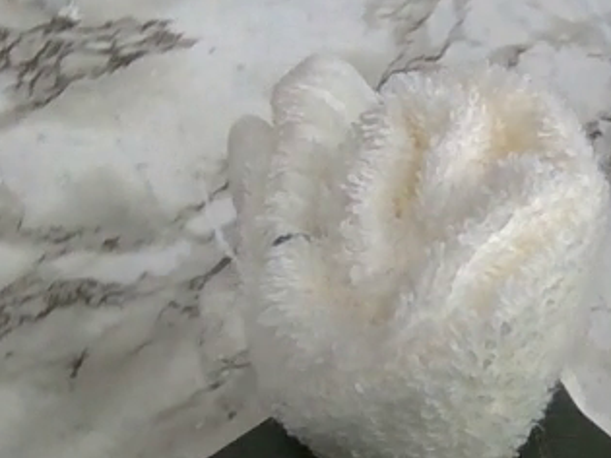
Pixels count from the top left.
How far away from the viewer does the spot at (441, 323) sit, in mm?
88mm

How far does the spot at (503, 425) lie from the point of view of this shot, in mm?
91mm

Length of the straight line joining the spot at (524, 132) and the spot at (482, 119), in mm?
7mm

Now determine: the spot at (524, 132) or the spot at (47, 177), which is farther from the camera?
the spot at (47, 177)

I need to know which of the spot at (482, 119) and the spot at (231, 404) is farther from the camera.
the spot at (231, 404)

Tell me the distance from the viewpoint to the spot at (480, 363). Answer in mm.
87mm

